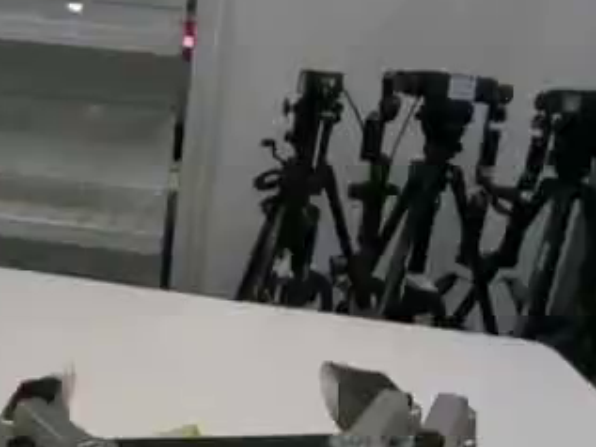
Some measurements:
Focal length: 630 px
**Find which of the point at [320, 297] and the point at [2, 277] lies farther from the camera.**
the point at [320, 297]

**what is distance between the point at [320, 297] and the point at [463, 62]**
about 2.5 ft

**what is the distance from camera to the point at [463, 62] minus the distance to the point at [94, 370]**
about 4.0 ft

**How far off is the point at [94, 370] from the point at [38, 301]?**
about 0.5 ft

